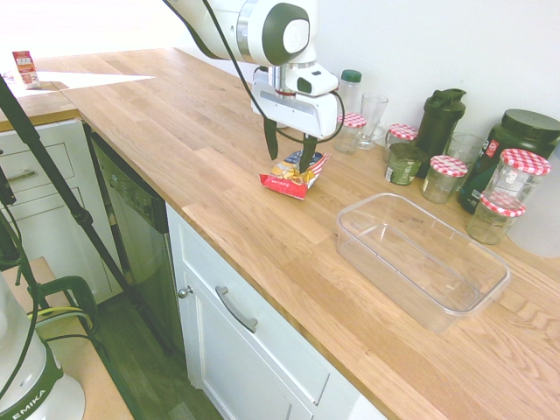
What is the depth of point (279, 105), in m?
0.66
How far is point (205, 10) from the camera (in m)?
0.50
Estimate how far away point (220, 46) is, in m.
0.53
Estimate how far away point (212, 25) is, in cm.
51.0
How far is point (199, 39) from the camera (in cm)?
53.4
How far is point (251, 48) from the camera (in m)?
0.49
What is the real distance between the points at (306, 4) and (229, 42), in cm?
13.5
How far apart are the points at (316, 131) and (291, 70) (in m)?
0.11
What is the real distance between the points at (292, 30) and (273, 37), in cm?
3.6
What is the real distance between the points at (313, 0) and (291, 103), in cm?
17.0
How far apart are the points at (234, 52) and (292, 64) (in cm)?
10.7
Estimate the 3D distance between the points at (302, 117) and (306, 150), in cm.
6.8
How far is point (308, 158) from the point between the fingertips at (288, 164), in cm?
6.3
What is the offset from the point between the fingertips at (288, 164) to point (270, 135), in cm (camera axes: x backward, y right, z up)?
1.7, -3.8, 5.9
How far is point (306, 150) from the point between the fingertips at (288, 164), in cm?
8.1
